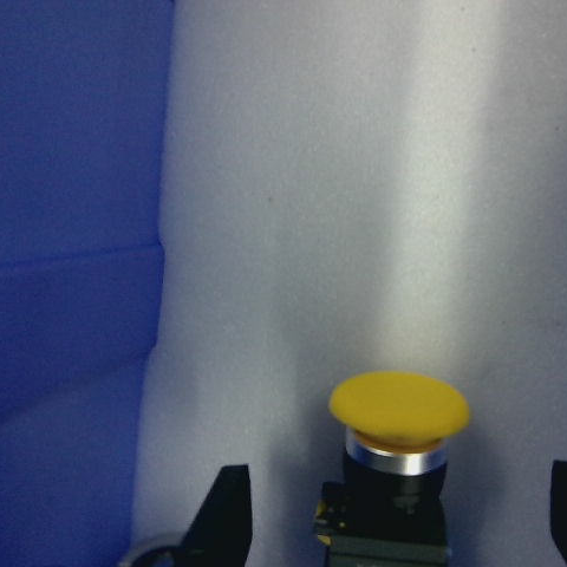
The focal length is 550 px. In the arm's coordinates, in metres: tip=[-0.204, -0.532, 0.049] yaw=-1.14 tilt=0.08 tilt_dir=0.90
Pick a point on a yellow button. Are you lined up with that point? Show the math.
Yellow button: at (406, 410)
Spot straight below the gripper: (398, 481)
Gap right in the picture ~ 0.002 m
Gap up in the picture ~ 0.022 m
Picture right, in the arm's axes = (cos(yaw), sin(yaw)) = (cos(-1.14), sin(-1.14)) = (0.418, -0.909)
Picture up, in the arm's axes = (-sin(yaw), cos(yaw)) = (0.909, 0.418)
Move = gap right * picture right + gap up * picture up = 0.002 * (0.418, -0.909) + 0.022 * (0.909, 0.418) = (0.021, 0.007) m
New position = tip + move = (-0.204, -0.532) + (0.021, 0.007) = (-0.183, -0.525) m
Distance to move = sqrt(0.021**2 + 0.007**2) = 0.022 m
Lined up (within 0.02 m)? 0.022 >= 0.02, so no
